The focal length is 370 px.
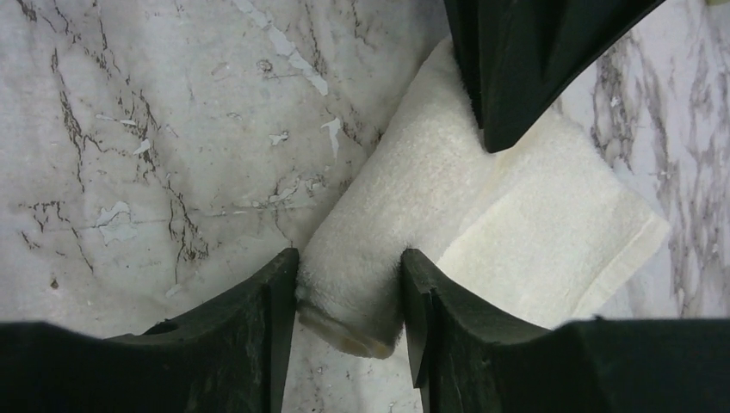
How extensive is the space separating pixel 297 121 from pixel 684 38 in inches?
14.02

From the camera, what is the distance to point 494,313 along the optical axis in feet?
0.27

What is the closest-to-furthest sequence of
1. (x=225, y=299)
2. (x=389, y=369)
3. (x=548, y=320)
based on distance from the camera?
(x=225, y=299), (x=389, y=369), (x=548, y=320)

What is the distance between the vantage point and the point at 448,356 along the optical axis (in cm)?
6.9

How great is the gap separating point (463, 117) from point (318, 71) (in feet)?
0.23

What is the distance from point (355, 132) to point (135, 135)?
9.0cm

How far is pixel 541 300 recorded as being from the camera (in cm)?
21.1

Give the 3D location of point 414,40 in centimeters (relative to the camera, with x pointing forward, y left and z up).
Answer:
(19.0, -2.4, 8.7)

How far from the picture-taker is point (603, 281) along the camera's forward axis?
22.9 centimetres

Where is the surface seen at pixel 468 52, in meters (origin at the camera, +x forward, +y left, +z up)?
(0.164, -0.044, 0.069)

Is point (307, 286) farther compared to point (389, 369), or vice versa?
point (389, 369)

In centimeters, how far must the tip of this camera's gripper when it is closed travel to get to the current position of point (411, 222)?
2.8

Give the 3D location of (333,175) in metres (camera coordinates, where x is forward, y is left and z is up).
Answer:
(0.171, 0.016, 0.016)

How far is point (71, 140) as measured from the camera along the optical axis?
0.416 feet

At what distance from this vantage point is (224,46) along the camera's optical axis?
149mm

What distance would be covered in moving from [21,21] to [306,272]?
12.5cm

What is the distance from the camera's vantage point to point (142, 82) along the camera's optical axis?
0.14 meters

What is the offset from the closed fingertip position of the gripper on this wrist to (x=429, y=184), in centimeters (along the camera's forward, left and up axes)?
(0.7, -3.2, 2.9)

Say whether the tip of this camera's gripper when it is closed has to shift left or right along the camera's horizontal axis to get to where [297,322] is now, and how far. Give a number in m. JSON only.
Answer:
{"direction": "left", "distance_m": 0.024}

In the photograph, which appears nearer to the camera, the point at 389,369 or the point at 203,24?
the point at 203,24

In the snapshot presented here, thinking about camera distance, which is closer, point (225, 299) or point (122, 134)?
point (225, 299)

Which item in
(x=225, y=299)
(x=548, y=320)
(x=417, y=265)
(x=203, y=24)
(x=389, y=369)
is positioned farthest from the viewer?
(x=548, y=320)

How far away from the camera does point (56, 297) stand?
12.6 cm

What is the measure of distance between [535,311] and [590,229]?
0.06 meters

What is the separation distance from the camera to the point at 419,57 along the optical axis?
7.56 inches

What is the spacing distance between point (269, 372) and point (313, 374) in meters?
0.08

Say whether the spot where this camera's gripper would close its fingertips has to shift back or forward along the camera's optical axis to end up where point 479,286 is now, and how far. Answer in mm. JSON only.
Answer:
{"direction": "forward", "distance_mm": 43}
